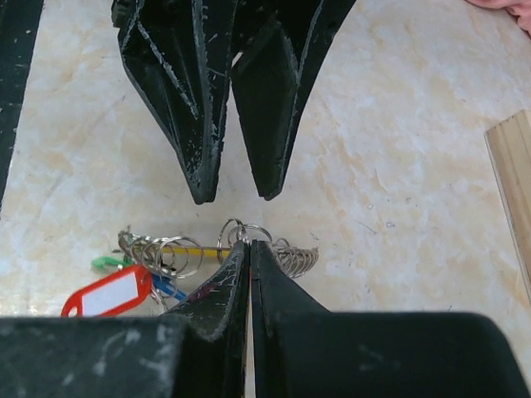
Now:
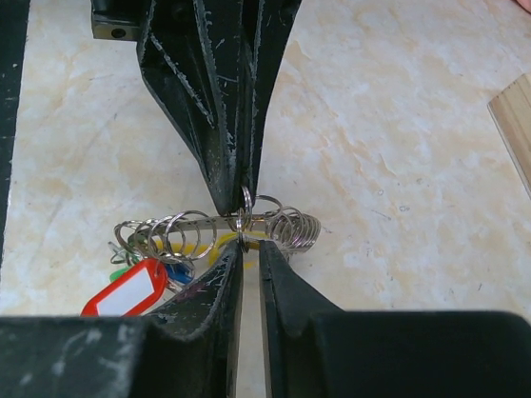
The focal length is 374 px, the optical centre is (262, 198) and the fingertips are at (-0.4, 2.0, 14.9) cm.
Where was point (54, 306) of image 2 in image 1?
[44, 278]
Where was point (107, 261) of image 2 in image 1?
[99, 241]
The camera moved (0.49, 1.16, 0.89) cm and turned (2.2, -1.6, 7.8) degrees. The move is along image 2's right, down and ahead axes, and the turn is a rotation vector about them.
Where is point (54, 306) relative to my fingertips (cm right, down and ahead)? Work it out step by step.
Same point in image 1: (44, 278)
Lens distortion: small
Corrected for the turn = (44, 278) rotated by (-2.2, 1.6, -7.8) degrees = (69, 320)
Shift in x = 69 - 54 = 15 px
Pixels from centre = 69 - 262 = -193 px
Depth = (focal length * move right - pixels from centre * move ahead) / shift = (374 * 0.49 - (-193) * 0.89) / 15 = (183.26 - (-171.77)) / 15 = 355.03 / 15 = 23.7 cm
Right of the camera = (x - centre x) * depth / focal length = (54 - 262) * 23.7 / 374 = -13.2 cm
Down from the camera = (y - centre y) * depth / focal length = (306 - 198) * 23.7 / 374 = 6.8 cm
From the fingertips = (right, down, depth) - fingertips = (-13.2, 6.8, 23.7) - (-0.4, 2.0, 14.9) = (-12.8, 4.8, 8.8) cm
Between the fingers? no
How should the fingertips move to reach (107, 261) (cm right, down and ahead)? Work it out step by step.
Same point in image 1: (99, 241)
Lens distortion: small
Corrected for the turn = (99, 241) rotated by (-2.2, 1.6, -7.8) degrees = (119, 276)
Shift in y = 276 - 261 = 15 px
Pixels from centre = 276 - 198 = 78 px
Depth = (focal length * move down - pixels from centre * move ahead) / shift = (374 * 1.16 - 78 * 0.89) / 15 = (433.84 - 69.42) / 15 = 364.42 / 15 = 24.3 cm
Right of the camera = (x - centre x) * depth / focal length = (107 - 262) * 24.3 / 374 = -10.1 cm
Down from the camera = (y - centre y) * depth / focal length = (261 - 198) * 24.3 / 374 = 4.1 cm
From the fingertips = (right, down, depth) - fingertips = (-10.1, 4.1, 24.3) - (-0.4, 2.0, 14.9) = (-9.7, 2.1, 9.4) cm
Between the fingers? no
